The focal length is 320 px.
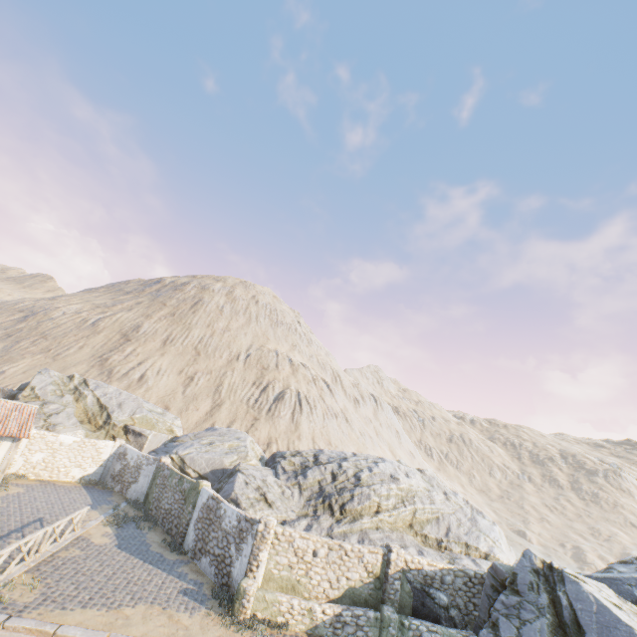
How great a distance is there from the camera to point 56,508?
18016 mm

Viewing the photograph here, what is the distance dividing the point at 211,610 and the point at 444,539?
45.9 feet

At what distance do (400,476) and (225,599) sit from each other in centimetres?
1491

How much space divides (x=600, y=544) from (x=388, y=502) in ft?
287

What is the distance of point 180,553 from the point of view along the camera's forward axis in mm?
16094

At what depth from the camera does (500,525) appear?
77.5 m

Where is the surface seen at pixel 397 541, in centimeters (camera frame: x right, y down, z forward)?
(446, 1261, 1797)

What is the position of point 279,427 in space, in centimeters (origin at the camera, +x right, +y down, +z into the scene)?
(-609, 1690, 4938)

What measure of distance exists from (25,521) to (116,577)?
689 centimetres

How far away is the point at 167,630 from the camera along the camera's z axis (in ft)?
34.7

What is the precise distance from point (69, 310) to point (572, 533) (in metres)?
127

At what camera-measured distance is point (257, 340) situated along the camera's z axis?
7644cm

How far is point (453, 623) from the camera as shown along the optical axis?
546 inches

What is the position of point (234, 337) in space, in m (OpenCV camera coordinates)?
(-19.11, 4.41, 72.38)

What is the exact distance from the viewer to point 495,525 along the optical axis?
2209 centimetres

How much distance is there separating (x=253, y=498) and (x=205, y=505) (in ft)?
10.1

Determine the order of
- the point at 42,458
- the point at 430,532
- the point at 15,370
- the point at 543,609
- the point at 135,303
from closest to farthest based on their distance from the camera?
the point at 543,609 → the point at 430,532 → the point at 42,458 → the point at 15,370 → the point at 135,303

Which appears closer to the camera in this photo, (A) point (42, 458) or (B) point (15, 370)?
(A) point (42, 458)

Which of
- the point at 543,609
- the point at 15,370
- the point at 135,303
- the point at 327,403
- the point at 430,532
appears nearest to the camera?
the point at 543,609

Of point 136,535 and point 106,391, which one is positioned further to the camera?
point 106,391

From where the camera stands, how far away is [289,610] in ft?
40.8

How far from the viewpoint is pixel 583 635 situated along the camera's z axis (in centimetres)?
970

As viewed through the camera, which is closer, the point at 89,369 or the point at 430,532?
the point at 430,532
